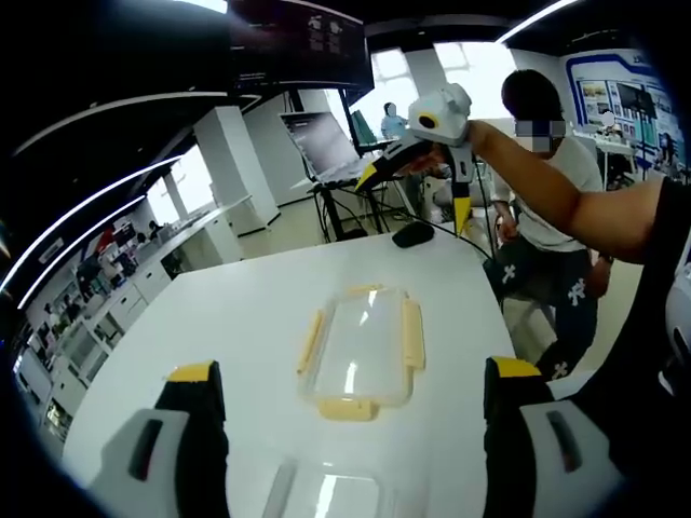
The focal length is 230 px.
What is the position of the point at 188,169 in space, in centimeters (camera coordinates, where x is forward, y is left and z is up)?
(420.9, 396.8, 215.6)

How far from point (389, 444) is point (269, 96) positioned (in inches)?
208.17

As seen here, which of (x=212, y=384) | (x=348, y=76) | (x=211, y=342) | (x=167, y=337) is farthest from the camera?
(x=348, y=76)

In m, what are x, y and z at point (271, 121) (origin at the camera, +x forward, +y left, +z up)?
(3.984, 1.680, 2.897)

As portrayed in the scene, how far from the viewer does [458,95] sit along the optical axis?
0.206 m

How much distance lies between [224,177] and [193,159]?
1648mm

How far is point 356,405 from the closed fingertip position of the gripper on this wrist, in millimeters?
141

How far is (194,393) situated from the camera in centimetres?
6.2

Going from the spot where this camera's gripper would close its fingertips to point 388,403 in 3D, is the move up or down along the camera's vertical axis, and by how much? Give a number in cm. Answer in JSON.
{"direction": "down", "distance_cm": 10.8}

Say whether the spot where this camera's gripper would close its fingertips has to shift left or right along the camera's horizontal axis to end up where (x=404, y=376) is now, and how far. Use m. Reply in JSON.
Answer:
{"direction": "right", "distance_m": 0.064}

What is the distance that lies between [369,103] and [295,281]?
4354mm

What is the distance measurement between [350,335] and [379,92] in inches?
179.60

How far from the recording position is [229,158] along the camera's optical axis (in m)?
3.368

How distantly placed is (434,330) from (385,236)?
314 mm

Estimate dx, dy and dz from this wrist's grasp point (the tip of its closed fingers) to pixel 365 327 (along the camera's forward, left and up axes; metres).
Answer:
(0.198, -0.024, -0.051)

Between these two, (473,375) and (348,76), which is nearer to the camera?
(473,375)

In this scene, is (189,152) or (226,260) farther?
(189,152)

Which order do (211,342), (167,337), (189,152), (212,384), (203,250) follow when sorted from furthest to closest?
(189,152)
(203,250)
(167,337)
(211,342)
(212,384)

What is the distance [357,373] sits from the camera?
0.841ft

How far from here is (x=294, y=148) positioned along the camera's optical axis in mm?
4241

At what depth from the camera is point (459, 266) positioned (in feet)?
1.231

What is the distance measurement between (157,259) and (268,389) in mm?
2634

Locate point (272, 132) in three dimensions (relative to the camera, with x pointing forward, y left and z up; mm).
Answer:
(4095, 1659, 2671)

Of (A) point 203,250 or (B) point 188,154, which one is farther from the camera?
(B) point 188,154

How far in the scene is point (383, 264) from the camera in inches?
17.84

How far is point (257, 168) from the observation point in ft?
12.963

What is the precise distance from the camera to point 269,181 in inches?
182.79
